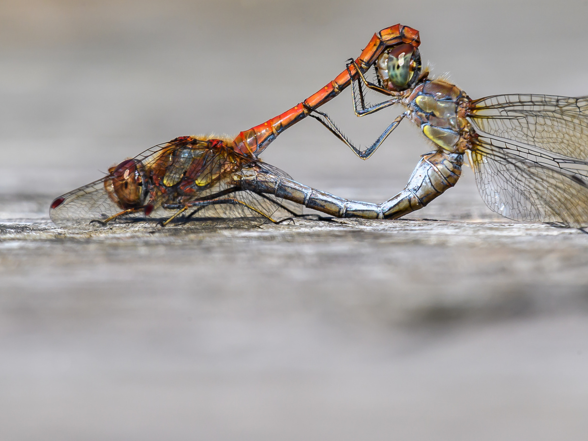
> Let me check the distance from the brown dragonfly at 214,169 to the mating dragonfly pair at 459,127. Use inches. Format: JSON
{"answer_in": 1.1}
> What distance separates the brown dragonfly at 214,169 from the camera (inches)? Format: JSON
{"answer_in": 3.5}
